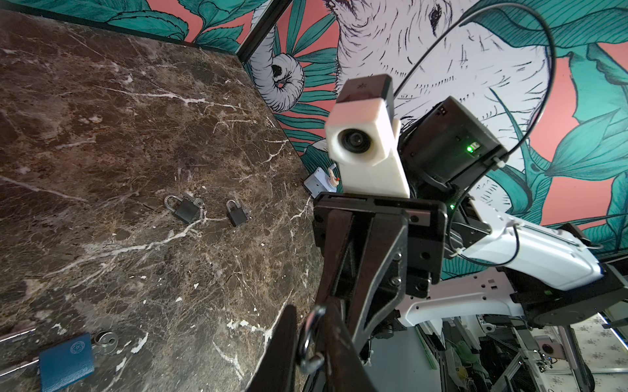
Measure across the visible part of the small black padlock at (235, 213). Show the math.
Real size ≈ 5.3 cm
Endpoints: (228, 200), (241, 223)
Size in the image = √((241 − 228)² + (223 − 200)²) = 26 px
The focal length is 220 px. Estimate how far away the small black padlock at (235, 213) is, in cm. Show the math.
Depth = focal length × real size / size in the image = 220 × 5.3 / 26 = 44.8 cm
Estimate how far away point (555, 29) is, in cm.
45.0
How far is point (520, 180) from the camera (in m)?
0.558
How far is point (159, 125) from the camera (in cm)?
40.2
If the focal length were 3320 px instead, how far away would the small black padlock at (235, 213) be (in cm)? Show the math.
Depth = focal length × real size / size in the image = 3320 × 5.3 / 26 = 676.8 cm
